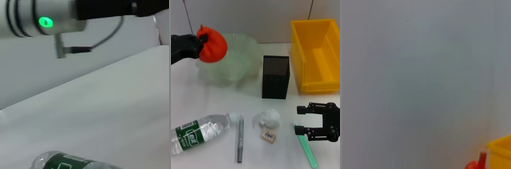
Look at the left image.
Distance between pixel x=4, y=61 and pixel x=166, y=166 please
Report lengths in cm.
About 47.7 centimeters.

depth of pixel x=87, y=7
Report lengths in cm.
About 45.7 centimeters.

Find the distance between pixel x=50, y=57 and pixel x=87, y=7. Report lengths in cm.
About 44.6 centimeters.

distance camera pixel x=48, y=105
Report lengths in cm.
About 80.3 centimeters.

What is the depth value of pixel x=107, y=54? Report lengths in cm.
About 93.7 centimeters.

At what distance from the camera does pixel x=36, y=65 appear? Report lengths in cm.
About 89.0 centimeters.

